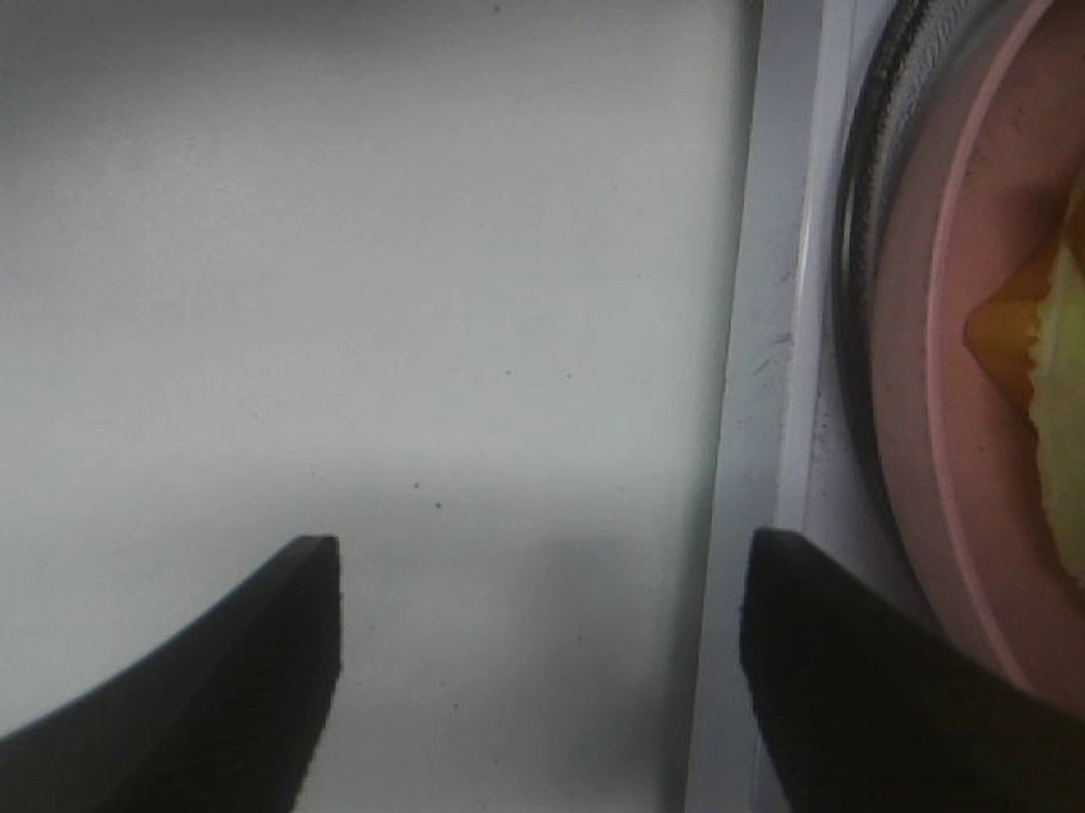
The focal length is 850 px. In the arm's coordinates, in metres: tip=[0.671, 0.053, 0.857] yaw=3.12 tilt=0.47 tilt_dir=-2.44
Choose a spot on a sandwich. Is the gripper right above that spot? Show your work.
Sandwich: pixel (1041, 348)
Going straight down, the gripper lands at: (391, 477)
Error right in the image ≈ 0.119 m
Error up in the image ≈ 0.035 m
Image right, in the arm's axes = (cos(yaw), sin(yaw)) = (cos(3.12), sin(3.12)) = (-1.000, 0.022)
Image up, in the arm's axes = (-sin(yaw), cos(yaw)) = (-0.022, -1.000)
Move = error right × image right + error up × image up = 0.119 × (-1.000, 0.022) + 0.035 × (-0.022, -1.000) = (-0.120, -0.032) m
Goal = tip + move = (0.671, 0.053) + (-0.120, -0.032) = (0.551, 0.021) m
Distance to move = √((-0.120)² + (-0.032)²) = 0.124 m
Lined up (within 0.02 m)? 0.124 ≥ 0.02, so no
